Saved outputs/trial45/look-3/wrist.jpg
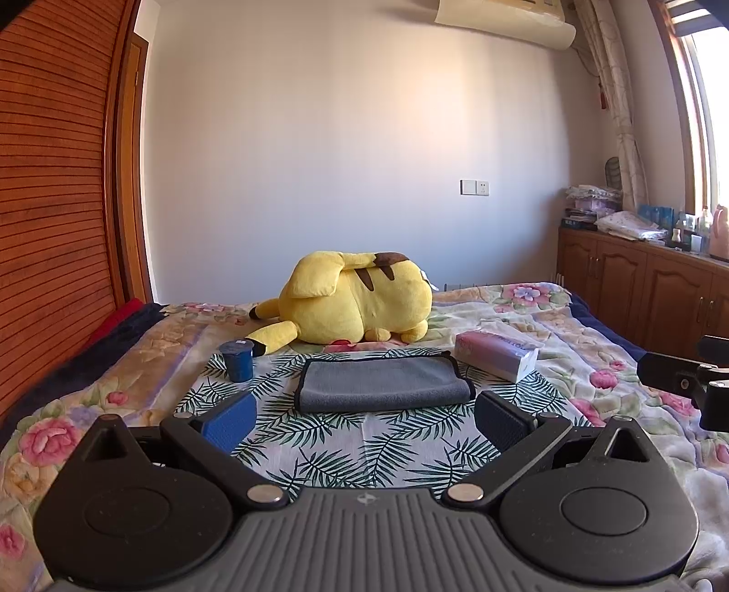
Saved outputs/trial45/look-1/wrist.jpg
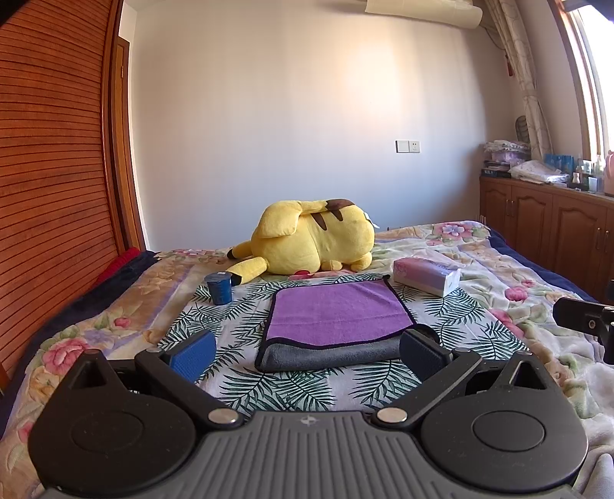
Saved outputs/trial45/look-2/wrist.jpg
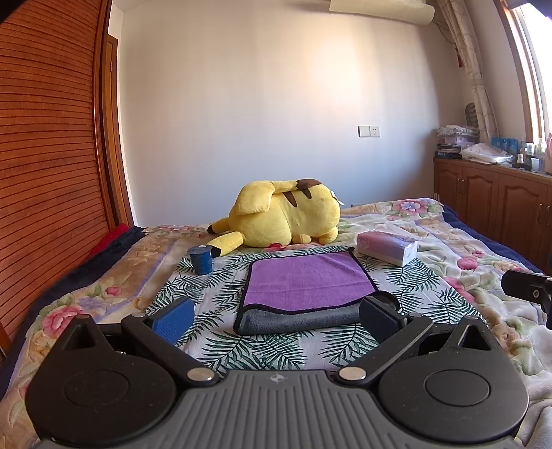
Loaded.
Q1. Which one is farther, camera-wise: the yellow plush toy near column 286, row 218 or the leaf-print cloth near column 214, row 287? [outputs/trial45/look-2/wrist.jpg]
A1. the yellow plush toy

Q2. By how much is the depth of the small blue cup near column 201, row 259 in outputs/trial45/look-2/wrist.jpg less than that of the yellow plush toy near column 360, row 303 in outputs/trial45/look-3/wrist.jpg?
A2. 182 millimeters

